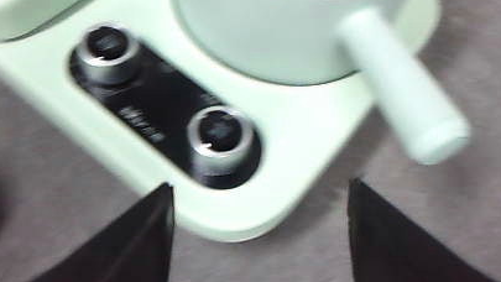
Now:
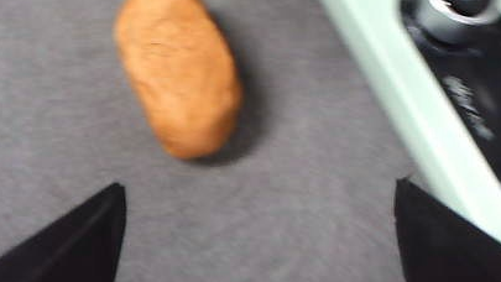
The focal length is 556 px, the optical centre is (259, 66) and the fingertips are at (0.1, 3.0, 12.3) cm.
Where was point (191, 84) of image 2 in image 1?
out of view
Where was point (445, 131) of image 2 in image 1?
[130, 148]
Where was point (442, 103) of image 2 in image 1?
[121, 129]
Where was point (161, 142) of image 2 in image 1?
out of view
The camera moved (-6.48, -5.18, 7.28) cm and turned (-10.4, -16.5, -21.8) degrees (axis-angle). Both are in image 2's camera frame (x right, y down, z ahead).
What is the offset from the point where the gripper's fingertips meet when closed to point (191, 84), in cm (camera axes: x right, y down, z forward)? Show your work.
Match in image 1: out of view, so can't triangulate
Depth ≈ 25.5 cm
Right of the camera = (x - centre x) * depth / focal length = (191 - 259) * 25.5 / 556 = -3.1 cm
Down from the camera = (y - centre y) * depth / focal length = (84 - 66) * 25.5 / 556 = 0.8 cm
Offset = (right, down, depth) - fingertips = (-3.1, 0.8, 25.5) - (0.1, 3.0, 12.3) = (-3.2, -2.2, 13.2) cm
Between the fingers? no
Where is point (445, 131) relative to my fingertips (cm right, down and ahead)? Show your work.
Match in image 1: (130, 148)
Lens distortion: small
With the camera's turn undone = (130, 148) rotated by (10.4, 16.5, 21.8) degrees = (288, 25)
Disparity in x = 288 - 445 = -157 px
Pixels from centre = 288 - 259 = 29 px
Depth = (focal length * move right - pixels from centre * move ahead) / disparity = (556 * (-6.48) - 29 * 7.28) / (-157) = (-3602.88 - 211.12) / (-157) = -3814 / (-157) = 24.3 cm
Right of the camera = (x - centre x) * depth / focal length = (445 - 259) * 24.3 / 556 = 8.1 cm
Down from the camera = (y - centre y) * depth / focal length = (131 - 66) * 24.3 / 556 = 2.8 cm
Offset = (right, down, depth) - fingertips = (8.1, 2.8, 24.3) - (0.1, 3.0, 12.3) = (8.0, -0.2, 12.0) cm
Between the fingers? no
